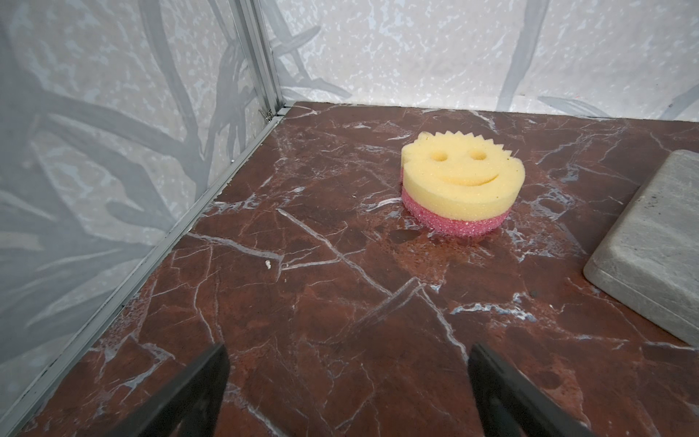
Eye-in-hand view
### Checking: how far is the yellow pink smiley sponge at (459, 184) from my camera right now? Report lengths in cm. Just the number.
20.3

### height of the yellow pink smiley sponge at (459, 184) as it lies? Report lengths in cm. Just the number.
4.0

